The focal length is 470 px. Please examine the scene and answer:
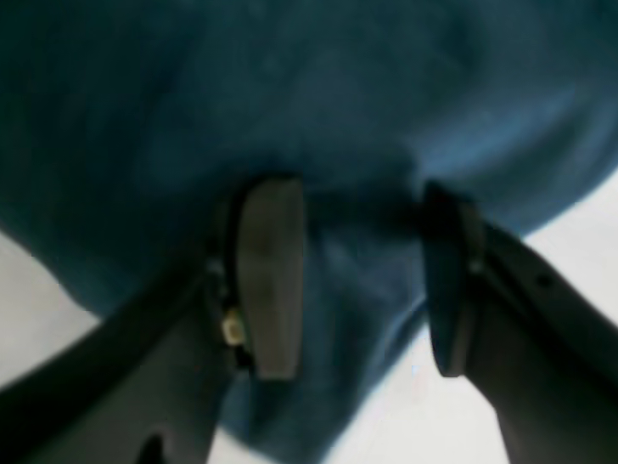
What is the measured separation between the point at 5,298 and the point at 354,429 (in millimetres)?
146

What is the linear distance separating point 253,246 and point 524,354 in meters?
0.051

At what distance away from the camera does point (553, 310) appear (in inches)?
2.67

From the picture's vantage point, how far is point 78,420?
2.21 inches

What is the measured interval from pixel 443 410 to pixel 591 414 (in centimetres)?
11.0

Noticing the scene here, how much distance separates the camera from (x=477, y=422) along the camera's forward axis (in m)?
0.155

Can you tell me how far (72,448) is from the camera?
5.5cm

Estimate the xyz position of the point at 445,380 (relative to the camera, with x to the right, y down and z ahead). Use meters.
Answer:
(0.048, 0.052, 0.158)

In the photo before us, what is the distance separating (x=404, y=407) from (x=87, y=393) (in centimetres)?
12.4

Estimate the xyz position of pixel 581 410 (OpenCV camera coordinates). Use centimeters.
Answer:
(3.6, 2.4, 5.8)

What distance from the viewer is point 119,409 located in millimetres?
63

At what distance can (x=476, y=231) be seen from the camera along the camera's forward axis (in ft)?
0.294

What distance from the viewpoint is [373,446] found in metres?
0.162

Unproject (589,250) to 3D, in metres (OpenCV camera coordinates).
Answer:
(0.097, 0.006, 0.151)

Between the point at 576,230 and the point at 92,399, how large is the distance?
151 millimetres

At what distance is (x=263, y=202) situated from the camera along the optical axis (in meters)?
0.096

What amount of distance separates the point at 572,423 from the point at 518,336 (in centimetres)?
1.6

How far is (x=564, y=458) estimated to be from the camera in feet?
0.206
